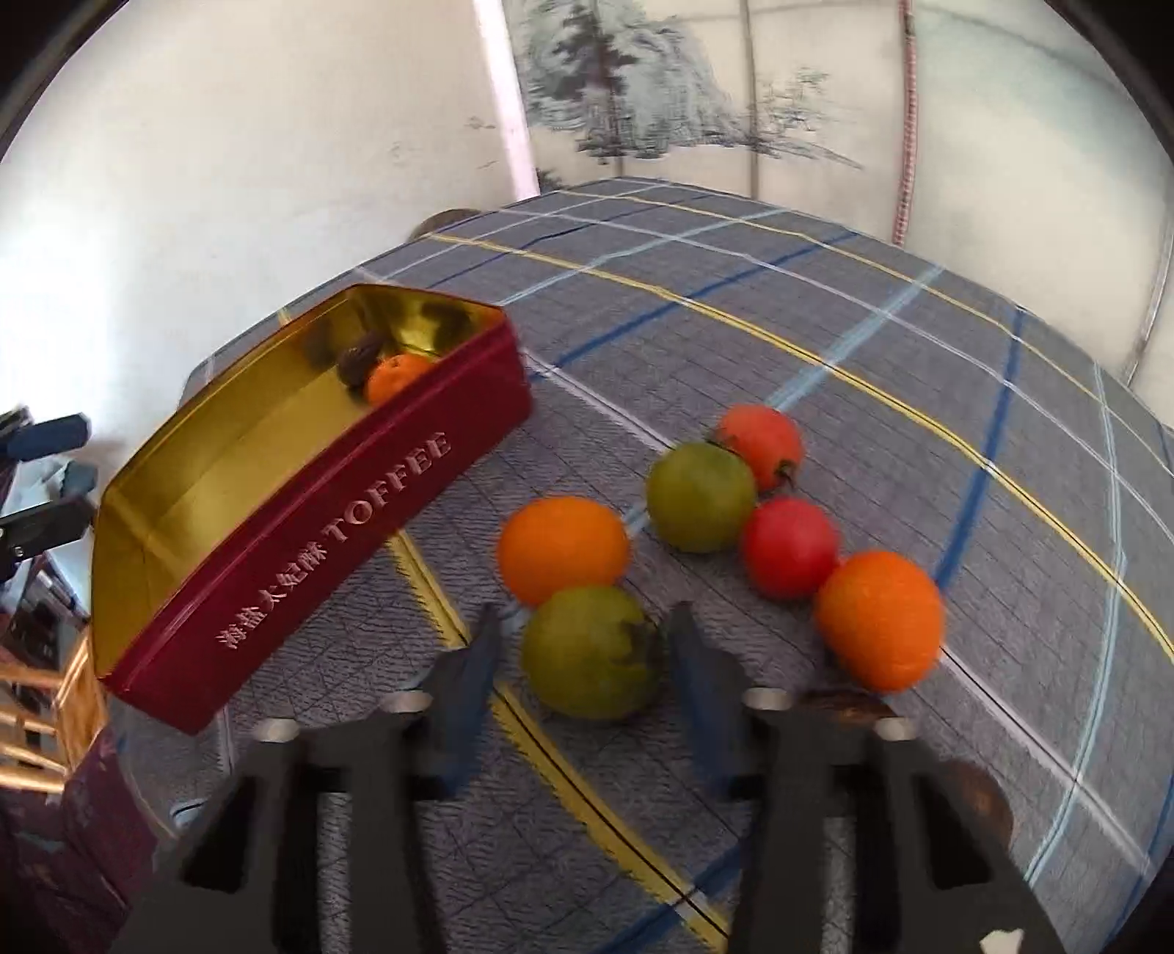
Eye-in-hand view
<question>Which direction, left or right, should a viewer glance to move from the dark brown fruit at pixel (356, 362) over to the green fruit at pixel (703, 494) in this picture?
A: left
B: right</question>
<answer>B</answer>
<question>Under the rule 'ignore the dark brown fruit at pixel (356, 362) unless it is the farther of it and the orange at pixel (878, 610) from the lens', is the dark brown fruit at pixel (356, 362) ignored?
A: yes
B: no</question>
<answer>B</answer>
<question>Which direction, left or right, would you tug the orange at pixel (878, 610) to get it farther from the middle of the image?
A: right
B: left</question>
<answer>A</answer>
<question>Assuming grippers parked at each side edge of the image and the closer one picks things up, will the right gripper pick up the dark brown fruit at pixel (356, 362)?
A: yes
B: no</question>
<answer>B</answer>
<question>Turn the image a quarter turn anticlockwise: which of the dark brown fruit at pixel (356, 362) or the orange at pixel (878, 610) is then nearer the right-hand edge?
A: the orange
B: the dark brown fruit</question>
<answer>A</answer>
